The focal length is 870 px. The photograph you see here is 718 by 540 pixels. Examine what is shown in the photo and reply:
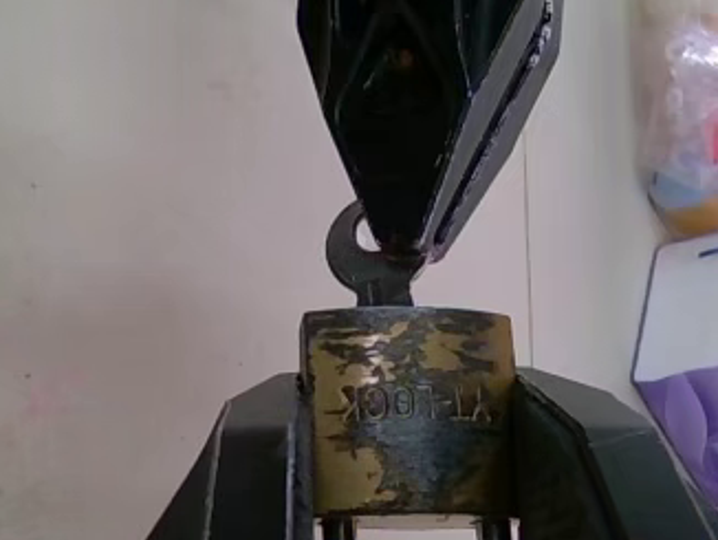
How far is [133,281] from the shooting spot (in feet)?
0.575

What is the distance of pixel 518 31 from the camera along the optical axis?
0.099 meters

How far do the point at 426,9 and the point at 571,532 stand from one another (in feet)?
0.183

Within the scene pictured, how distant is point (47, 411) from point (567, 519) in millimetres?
107

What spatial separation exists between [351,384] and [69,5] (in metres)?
0.127

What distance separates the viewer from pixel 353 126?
104 millimetres

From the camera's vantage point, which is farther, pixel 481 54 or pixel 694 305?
pixel 694 305

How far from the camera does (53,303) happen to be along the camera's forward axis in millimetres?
159

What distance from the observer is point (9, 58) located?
0.545 feet

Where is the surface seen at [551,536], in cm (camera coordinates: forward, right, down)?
(8.1, 1.8, 2.5)

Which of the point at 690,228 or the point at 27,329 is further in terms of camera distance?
the point at 690,228

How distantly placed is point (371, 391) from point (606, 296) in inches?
11.55

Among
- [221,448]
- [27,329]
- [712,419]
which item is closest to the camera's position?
[221,448]

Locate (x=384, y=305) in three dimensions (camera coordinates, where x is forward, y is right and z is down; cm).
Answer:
(10.2, 0.3, 0.4)

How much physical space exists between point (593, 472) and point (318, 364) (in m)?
0.033

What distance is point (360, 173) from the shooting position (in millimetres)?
106

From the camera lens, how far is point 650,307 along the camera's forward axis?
1.286 feet

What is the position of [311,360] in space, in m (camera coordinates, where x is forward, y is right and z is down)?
(0.096, -0.005, 0.010)

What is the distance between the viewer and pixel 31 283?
15.6 centimetres

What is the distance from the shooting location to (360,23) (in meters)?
0.101

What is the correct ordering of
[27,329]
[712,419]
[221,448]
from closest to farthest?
[221,448], [27,329], [712,419]

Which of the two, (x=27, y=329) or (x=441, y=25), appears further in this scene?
(x=27, y=329)
